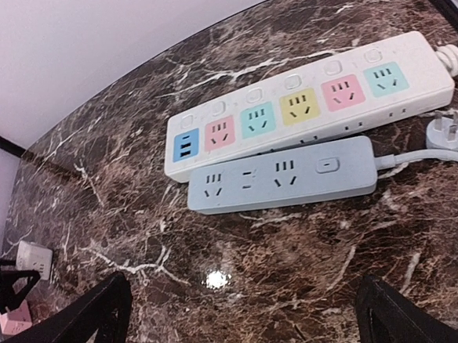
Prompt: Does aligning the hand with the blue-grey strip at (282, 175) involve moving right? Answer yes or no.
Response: yes

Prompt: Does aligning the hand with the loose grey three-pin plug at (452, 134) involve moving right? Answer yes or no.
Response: yes

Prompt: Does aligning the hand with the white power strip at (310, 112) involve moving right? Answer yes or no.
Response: yes

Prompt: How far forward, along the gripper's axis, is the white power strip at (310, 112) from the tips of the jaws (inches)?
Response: Looks like 6.4 in.

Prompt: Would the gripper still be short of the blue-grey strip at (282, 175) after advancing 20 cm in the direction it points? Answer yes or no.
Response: no

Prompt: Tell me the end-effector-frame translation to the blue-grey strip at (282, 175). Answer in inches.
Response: The TCP reaches the blue-grey strip at (282, 175) after a tool-frame translation of 1.2 in right, 0.9 in down and 5.2 in forward.

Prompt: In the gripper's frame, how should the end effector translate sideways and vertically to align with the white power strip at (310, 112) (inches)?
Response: It's 2.3 in right and 0.9 in up in the gripper's frame.

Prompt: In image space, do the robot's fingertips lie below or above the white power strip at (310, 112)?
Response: In the photo, the robot's fingertips are below the white power strip at (310, 112).

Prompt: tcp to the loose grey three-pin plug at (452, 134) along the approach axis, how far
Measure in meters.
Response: 0.095 m.

